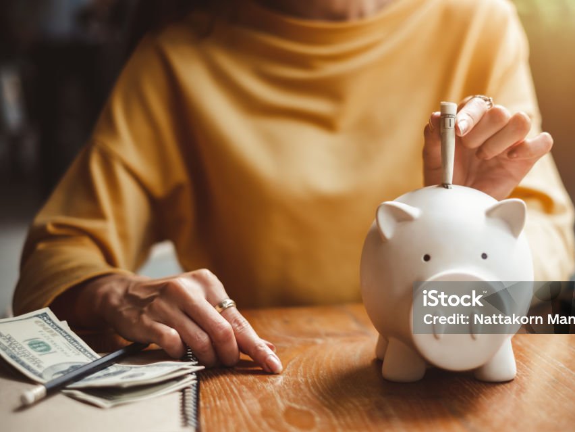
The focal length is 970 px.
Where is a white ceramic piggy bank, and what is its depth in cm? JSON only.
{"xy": [441, 256], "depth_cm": 79.8}
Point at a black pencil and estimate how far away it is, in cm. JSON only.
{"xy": [78, 373], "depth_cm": 82.7}
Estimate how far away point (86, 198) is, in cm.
121.1
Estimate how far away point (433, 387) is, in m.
0.84
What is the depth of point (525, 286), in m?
0.83
